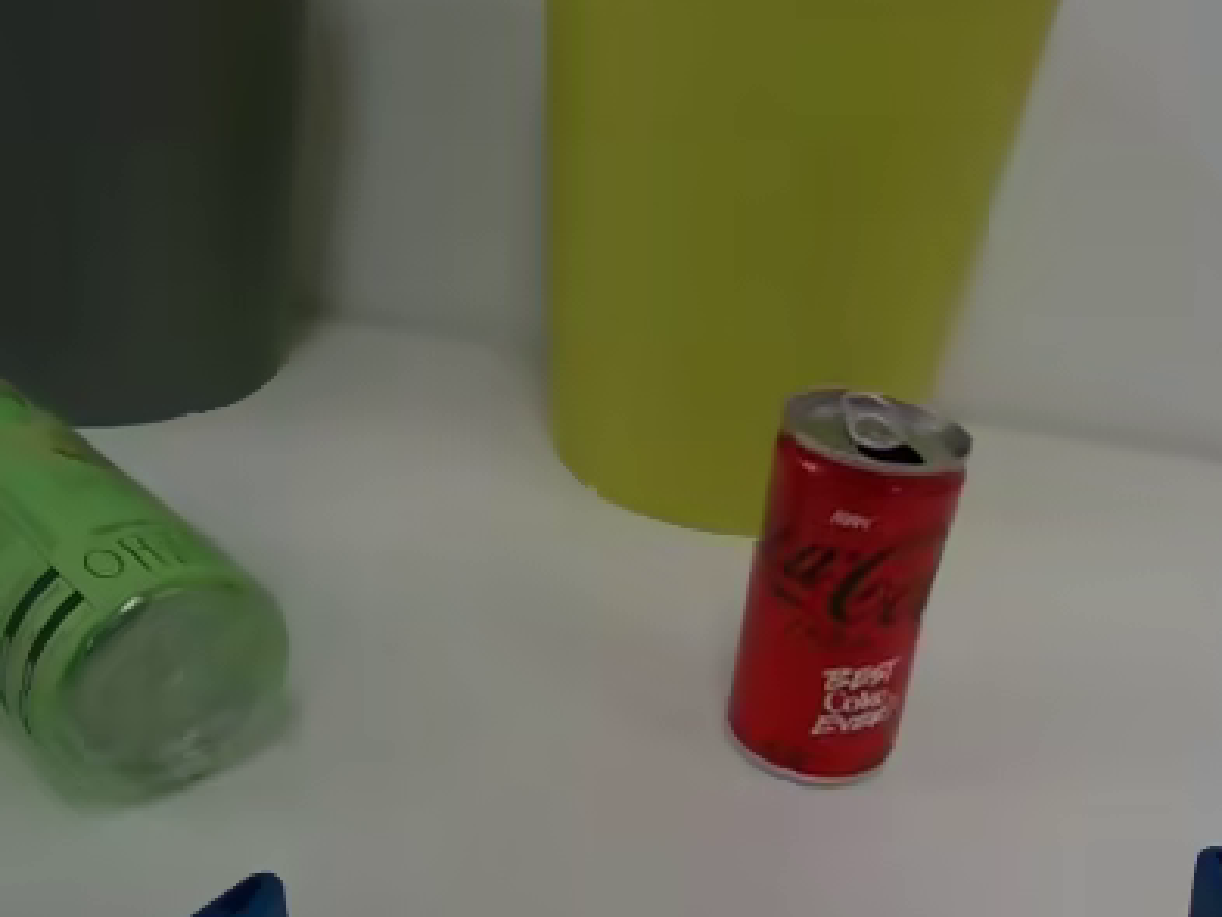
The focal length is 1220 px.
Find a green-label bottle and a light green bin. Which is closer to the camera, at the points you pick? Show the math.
Green-label bottle: pixel (119, 617), depth ≈ 27.7 cm
Light green bin: pixel (788, 184), depth ≈ 41.4 cm
Comparison: 27.7 < 41.4
Closer to the camera: green-label bottle
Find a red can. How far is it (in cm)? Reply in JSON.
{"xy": [841, 589], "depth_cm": 32.2}
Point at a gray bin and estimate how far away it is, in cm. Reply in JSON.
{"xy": [147, 91], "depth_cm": 43.1}
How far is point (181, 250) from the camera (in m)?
0.467
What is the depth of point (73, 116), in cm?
42.1
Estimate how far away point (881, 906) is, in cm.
31.7
